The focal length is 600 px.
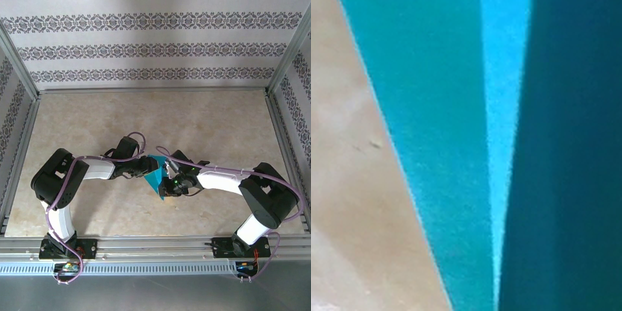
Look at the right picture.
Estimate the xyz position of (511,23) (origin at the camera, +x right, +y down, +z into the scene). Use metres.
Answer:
(0.006, -0.018, 0.082)

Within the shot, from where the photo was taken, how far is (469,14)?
0.286 ft

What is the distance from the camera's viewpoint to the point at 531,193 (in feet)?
0.282

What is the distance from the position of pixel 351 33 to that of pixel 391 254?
4.1cm

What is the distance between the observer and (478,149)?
93 mm

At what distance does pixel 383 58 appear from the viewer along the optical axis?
0.331ft

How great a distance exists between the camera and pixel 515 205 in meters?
0.088

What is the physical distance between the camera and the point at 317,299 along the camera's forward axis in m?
0.131

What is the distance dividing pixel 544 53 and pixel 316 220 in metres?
0.066

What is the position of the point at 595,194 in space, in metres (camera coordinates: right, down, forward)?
(0.018, 0.005, 0.082)

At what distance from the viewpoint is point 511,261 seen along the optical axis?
0.091 meters

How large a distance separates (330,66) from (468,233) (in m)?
0.040

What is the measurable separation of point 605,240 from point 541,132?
0.018 meters

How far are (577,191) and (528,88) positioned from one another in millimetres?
16

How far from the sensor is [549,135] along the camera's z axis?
0.270ft

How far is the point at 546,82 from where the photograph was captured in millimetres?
80

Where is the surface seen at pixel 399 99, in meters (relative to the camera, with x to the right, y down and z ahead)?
(-0.011, -0.009, 0.101)
